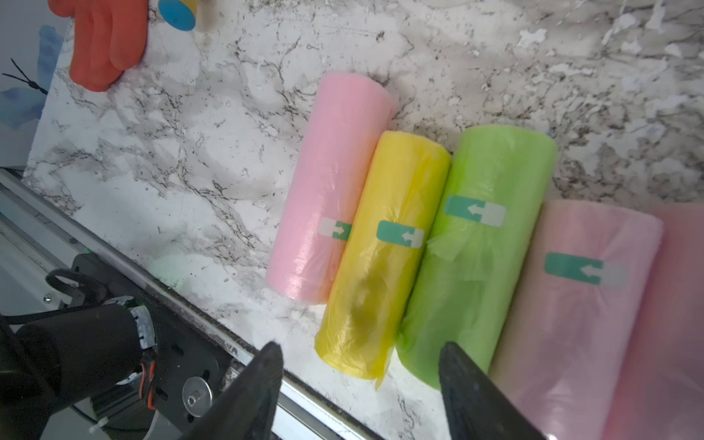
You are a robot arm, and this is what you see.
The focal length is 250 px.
Q: Left or right: which way must the jaws travel to line up with the green roll @ 504,158?
A: right
Q: left or right for the orange glove @ 111,22
A: left
Q: Is the yellow roll @ 407,176 to the gripper's left or to its right?
A: right
Q: I need to know whether the pink roll @ 353,109 is less than 7 cm from the hand's fingertips.
A: no
Q: What is the remaining forward travel for the fingers to reach the green roll @ 504,158 (centimetres)? No need to be exact.
A: approximately 6 cm
Q: In the direction the gripper is pointing, how far off is the yellow roll @ 407,176 (centimetres)? No need to be exact.
A: approximately 6 cm
Q: How far to go forward till I'm level with the orange glove @ 111,22 (centimetres)? No need to be exact.
A: approximately 23 cm
